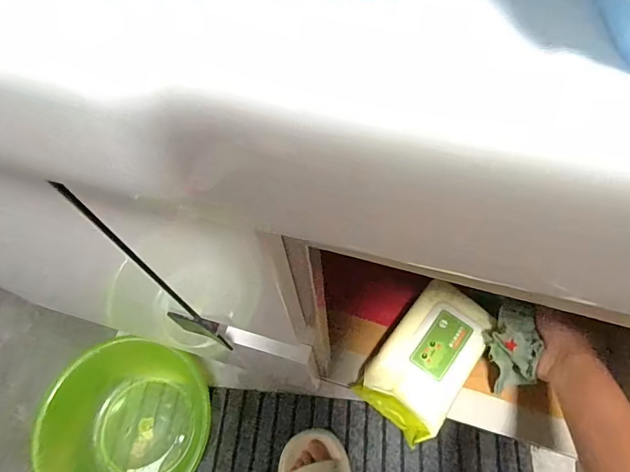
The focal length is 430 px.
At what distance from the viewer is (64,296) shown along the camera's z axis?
67.8 cm

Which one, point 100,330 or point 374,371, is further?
point 100,330

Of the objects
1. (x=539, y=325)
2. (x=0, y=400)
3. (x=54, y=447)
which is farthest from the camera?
(x=54, y=447)

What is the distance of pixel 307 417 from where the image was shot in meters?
0.77

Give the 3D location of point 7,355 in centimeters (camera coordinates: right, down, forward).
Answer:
(-44.1, 17.2, 61.2)

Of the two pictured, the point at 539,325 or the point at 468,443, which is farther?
the point at 468,443

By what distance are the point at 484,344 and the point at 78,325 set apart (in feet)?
2.06

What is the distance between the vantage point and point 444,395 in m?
0.47

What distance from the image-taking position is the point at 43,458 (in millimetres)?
690

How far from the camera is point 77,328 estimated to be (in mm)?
709

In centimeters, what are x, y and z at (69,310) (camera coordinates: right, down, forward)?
(-40.3, 12.3, 69.9)

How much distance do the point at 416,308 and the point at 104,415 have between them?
60.7cm

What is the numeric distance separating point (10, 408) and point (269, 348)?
0.50 meters

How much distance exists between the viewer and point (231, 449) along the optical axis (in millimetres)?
752

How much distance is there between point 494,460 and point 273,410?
39.1 centimetres

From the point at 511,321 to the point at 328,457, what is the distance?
0.41 m

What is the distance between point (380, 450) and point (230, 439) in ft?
0.87

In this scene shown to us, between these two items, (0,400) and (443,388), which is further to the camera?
(0,400)

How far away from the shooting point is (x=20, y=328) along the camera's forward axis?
2.027 ft

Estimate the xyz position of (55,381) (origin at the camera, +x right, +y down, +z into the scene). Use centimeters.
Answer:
(-42.3, 23.8, 69.5)

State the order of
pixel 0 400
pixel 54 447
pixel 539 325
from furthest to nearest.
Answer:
pixel 54 447, pixel 0 400, pixel 539 325

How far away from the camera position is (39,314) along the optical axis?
0.64 meters

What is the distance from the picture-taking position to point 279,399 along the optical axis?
0.78 meters
